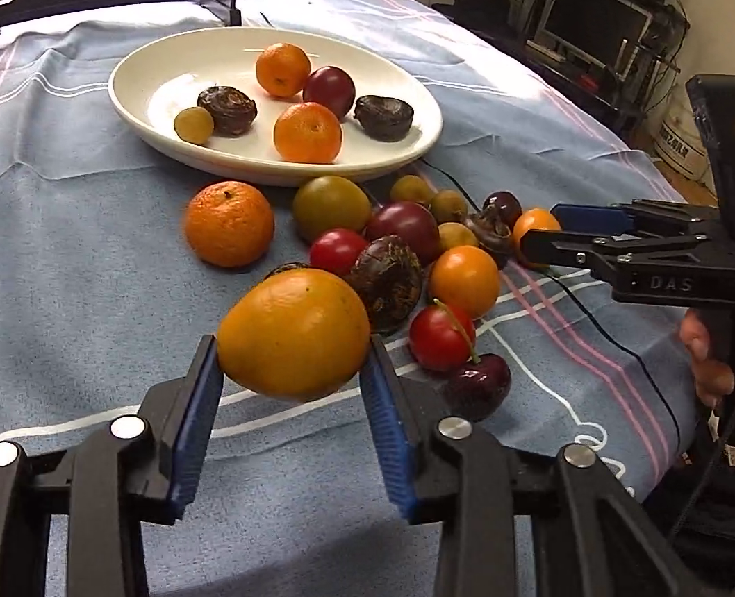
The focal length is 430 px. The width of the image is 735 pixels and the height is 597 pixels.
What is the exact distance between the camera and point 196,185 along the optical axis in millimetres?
232

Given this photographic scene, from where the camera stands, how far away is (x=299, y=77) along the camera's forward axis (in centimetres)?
29.9

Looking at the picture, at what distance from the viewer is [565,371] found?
20.6cm

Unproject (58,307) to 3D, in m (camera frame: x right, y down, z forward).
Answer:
(-0.137, 0.008, 0.155)

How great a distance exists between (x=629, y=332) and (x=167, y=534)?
10.56 inches

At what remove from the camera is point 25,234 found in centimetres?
17.0

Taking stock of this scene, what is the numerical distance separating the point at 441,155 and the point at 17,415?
33.1 cm

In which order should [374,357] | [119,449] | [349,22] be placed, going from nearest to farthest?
[119,449] < [374,357] < [349,22]

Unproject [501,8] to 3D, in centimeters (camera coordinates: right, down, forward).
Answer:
(50.5, -94.5, 115.9)

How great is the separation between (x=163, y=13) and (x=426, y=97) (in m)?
0.420

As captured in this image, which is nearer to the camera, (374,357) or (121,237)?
(374,357)

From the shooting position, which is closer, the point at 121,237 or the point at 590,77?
the point at 121,237

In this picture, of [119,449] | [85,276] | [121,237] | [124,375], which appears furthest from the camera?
[121,237]

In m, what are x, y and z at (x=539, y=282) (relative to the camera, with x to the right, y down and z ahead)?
(0.108, -0.007, 0.253)

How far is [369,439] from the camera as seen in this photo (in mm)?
164

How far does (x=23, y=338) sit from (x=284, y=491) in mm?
127

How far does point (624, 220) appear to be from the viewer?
0.794ft

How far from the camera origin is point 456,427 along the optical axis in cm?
8.3

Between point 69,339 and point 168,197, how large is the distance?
0.107 meters

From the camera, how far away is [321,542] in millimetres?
125

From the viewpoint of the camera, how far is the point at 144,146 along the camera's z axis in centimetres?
24.3

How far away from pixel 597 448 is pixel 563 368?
0.049 metres

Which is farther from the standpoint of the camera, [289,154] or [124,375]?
[289,154]
